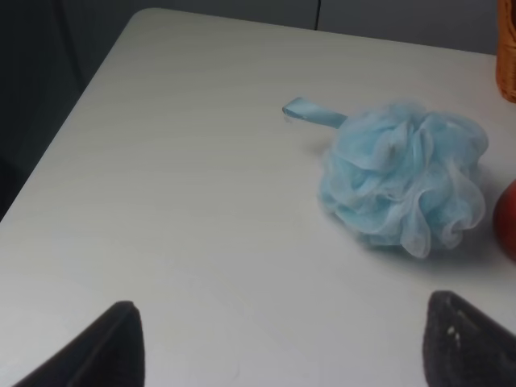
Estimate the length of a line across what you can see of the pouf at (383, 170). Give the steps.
True size ≈ 10.7 cm
Endpoints: (380, 246), (386, 106)
Apparent size = √((386 - 380)² + (246 - 106)²) = 140 px
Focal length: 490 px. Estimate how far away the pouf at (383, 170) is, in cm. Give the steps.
Distance from the camera = focal length · true size / apparent size = 490 · 10.7 / 140 = 37.5 cm
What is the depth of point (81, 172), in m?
0.445
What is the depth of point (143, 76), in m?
0.562
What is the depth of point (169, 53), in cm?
60.2
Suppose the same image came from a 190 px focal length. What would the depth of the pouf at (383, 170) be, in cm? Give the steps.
Distance from the camera = focal length · true size / apparent size = 190 · 10.7 / 140 = 14.5 cm
